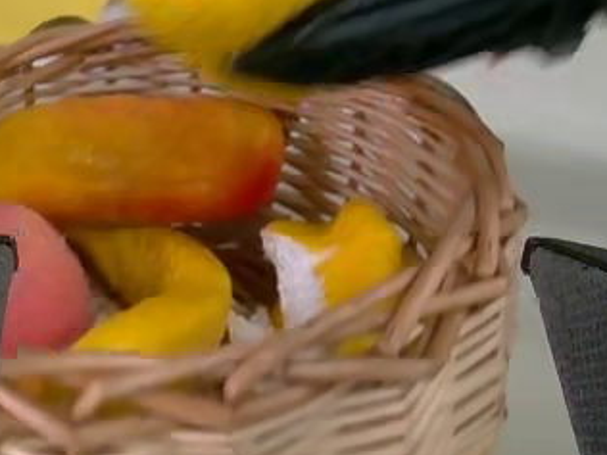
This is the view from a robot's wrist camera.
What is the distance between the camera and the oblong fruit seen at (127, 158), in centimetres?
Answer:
26.3 centimetres
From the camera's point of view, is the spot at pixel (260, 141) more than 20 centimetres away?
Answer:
yes
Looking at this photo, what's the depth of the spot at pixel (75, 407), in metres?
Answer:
0.139 metres
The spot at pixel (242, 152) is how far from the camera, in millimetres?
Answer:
277 millimetres
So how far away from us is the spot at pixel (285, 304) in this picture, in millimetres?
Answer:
243 millimetres
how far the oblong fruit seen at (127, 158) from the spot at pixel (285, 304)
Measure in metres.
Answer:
0.077 metres
